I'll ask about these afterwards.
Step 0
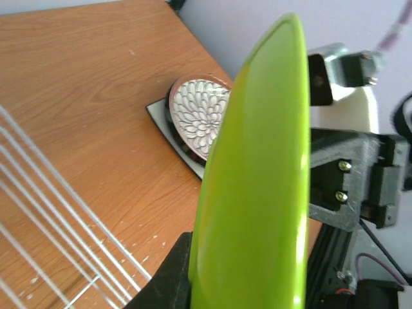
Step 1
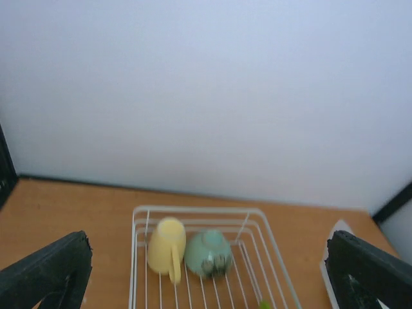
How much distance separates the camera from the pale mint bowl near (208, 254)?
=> 21.8 inches.
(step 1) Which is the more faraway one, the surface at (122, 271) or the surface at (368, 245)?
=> The surface at (122, 271).
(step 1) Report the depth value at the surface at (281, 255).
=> 26.4 inches.
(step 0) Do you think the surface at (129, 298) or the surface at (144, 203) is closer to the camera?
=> The surface at (129, 298).
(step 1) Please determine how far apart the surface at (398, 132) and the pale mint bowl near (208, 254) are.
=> 23.4 inches.
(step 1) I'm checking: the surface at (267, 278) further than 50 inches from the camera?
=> No.
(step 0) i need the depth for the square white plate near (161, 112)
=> 18.2 inches.
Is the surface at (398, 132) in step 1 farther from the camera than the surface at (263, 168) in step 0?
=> Yes.
